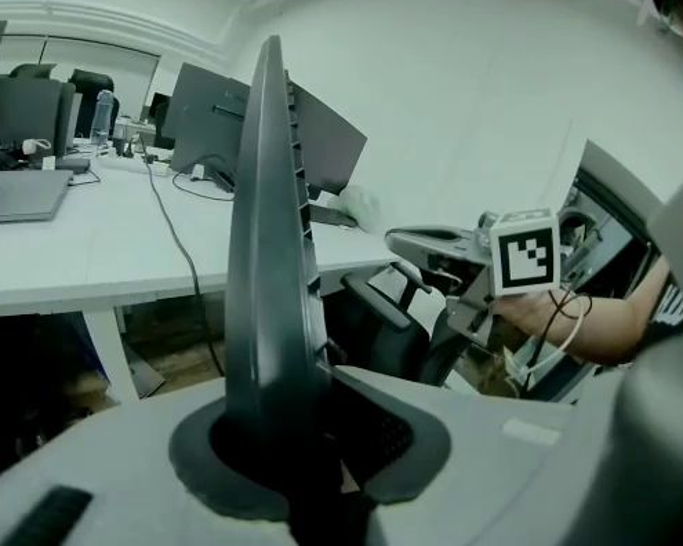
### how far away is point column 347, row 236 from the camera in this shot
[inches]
35.3 inches.

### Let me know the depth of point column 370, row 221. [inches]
Looks like 45.9 inches.

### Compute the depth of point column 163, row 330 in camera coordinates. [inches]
Point column 163, row 330 sits about 33.4 inches away.

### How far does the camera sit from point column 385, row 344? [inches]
Somewhere near 30.7 inches.

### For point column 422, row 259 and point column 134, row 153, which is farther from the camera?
Farther: point column 134, row 153

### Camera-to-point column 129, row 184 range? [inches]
Its depth is about 14.1 inches.

